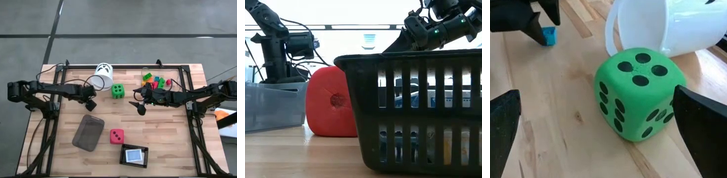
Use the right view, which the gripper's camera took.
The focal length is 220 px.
Sideways move to line up with the green die at pixel (638,92), please.
Right: 0.047 m.
How far must the jaws travel forward to reach the level of the green die at pixel (638,92)?
Approx. 0.095 m.
